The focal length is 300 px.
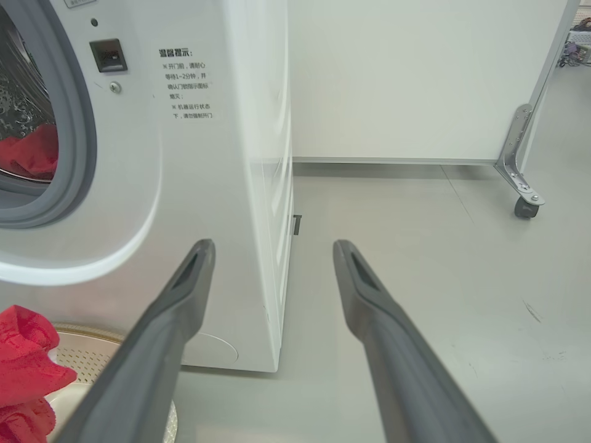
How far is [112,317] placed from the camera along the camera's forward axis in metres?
0.376

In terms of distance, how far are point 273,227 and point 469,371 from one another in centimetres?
39.8

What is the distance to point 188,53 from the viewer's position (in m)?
0.196

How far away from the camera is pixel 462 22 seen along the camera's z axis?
28.06 inches

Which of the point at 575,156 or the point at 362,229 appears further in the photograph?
the point at 575,156

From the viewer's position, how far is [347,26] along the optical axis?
73.1 centimetres

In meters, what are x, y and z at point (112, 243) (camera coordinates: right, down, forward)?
(-0.208, 0.025, 0.319)

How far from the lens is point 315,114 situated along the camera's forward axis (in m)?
0.854

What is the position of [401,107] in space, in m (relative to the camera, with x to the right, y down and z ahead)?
(0.270, -0.292, 0.831)

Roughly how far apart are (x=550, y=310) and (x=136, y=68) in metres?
0.745

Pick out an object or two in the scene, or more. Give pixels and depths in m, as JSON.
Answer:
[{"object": "caster", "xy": [523, 206], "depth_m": 0.790}]

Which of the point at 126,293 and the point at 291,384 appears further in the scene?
the point at 291,384

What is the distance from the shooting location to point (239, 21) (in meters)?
0.203

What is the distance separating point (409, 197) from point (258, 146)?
71.6 centimetres

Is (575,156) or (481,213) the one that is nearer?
(481,213)

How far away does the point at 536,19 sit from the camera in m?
0.700

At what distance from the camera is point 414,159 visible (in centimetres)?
91.1

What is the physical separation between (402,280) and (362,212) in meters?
0.255
